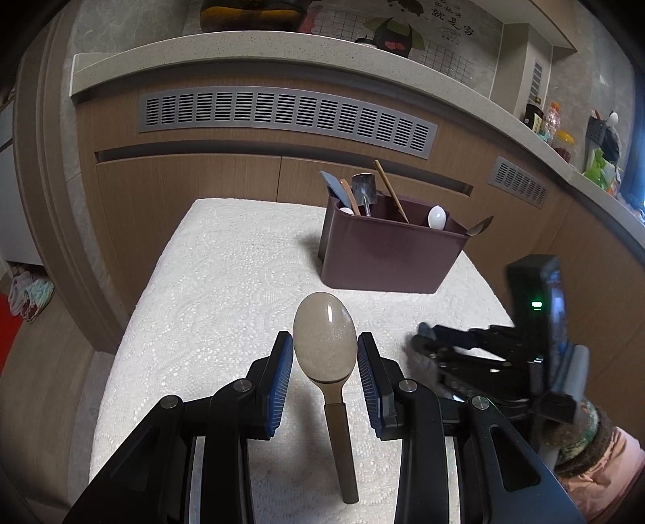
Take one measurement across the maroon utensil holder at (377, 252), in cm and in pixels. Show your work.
Physical span ≈ 11.5 cm
Edge pixels: (390, 291), (396, 206)
Apparent span = √((396 − 390)² + (291 − 206)²) = 85 px
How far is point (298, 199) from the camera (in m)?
0.484
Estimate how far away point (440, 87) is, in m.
0.324
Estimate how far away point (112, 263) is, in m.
0.510
